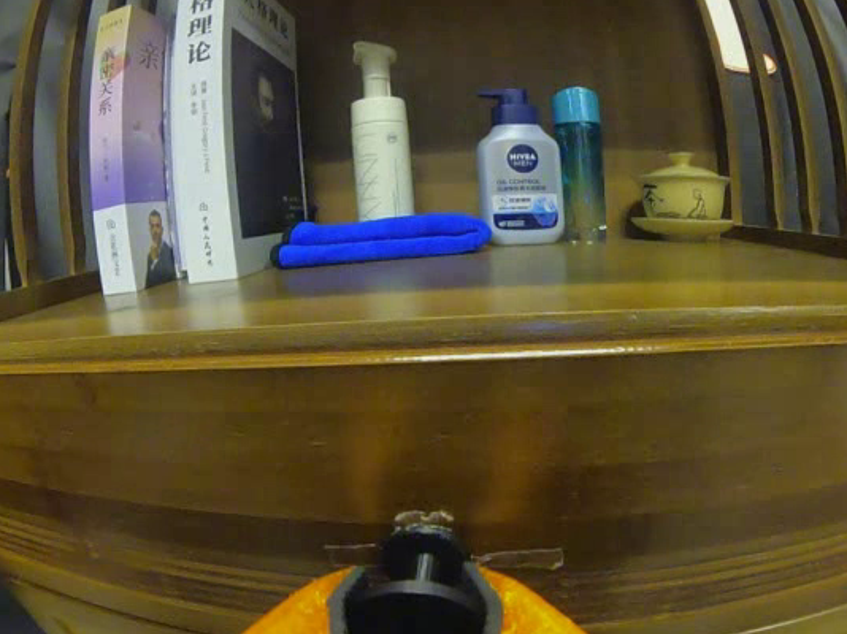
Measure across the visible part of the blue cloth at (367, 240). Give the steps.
Physical size ≈ 13.3 cm
Opposite edges: (278, 246), (489, 232)
Apparent size = √((489 - 278)² + (246 - 232)²) = 211 px
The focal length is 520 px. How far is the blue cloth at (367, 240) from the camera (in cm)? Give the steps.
Depth = focal length × physical size / apparent size = 520 × 13.3 / 211 = 32.8 cm
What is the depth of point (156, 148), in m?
0.286
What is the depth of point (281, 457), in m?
0.151
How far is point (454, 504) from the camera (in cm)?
15.0
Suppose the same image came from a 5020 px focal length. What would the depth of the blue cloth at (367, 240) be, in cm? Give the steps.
Depth = focal length × physical size / apparent size = 5020 × 13.3 / 211 = 316.4 cm
